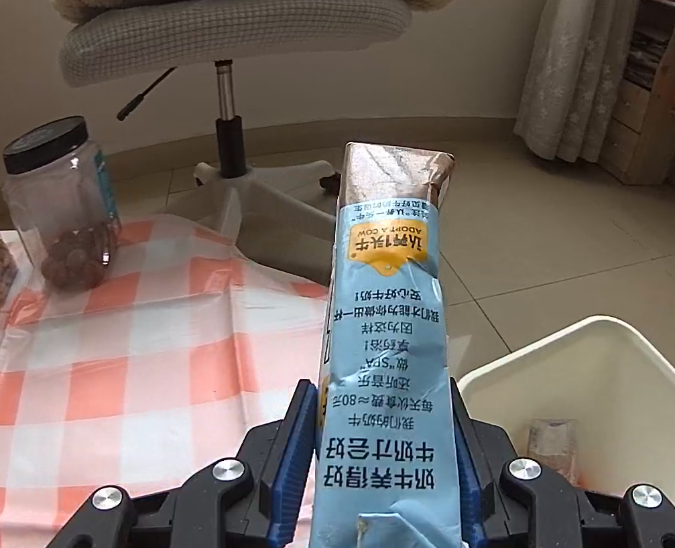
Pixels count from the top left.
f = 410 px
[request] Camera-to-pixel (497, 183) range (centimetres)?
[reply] 111.8 cm
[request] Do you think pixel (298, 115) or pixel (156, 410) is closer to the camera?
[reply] pixel (156, 410)
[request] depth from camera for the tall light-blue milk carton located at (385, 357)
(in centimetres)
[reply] 8.1 cm
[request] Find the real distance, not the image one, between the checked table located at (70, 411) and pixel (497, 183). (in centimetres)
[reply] 114.9 cm
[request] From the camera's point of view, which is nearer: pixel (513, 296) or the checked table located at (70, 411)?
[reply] the checked table located at (70, 411)
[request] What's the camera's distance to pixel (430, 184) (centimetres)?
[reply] 10.6 cm
